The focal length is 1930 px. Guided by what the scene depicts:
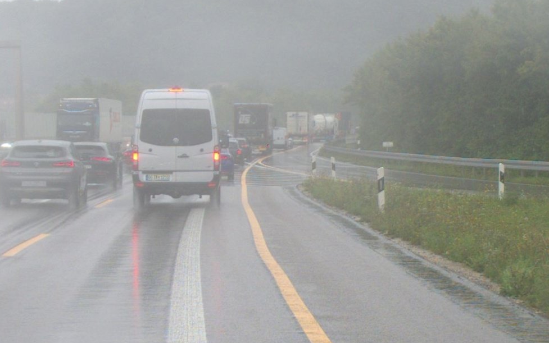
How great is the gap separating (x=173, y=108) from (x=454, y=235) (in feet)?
49.3

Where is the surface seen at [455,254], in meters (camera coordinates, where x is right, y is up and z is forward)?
(2.43, -1.10, 26.00)

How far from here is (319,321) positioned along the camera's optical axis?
53.4ft

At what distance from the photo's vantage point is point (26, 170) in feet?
137

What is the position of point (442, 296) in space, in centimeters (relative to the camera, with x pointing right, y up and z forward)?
(163, -121, 1880)

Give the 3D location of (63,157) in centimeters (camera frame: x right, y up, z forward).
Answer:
(-464, 30, 4211)

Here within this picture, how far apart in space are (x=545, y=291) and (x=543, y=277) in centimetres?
26

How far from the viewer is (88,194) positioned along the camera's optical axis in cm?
4218

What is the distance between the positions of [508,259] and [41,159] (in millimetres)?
21010

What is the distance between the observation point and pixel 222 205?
137ft

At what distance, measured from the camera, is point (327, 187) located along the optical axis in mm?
55879

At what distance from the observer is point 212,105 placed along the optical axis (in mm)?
41972

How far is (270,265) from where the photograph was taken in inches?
910

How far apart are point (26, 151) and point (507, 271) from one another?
71.2ft

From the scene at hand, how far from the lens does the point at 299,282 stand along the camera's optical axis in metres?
20.1

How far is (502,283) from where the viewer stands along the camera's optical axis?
20.9 m

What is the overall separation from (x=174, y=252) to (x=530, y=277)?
74.4ft
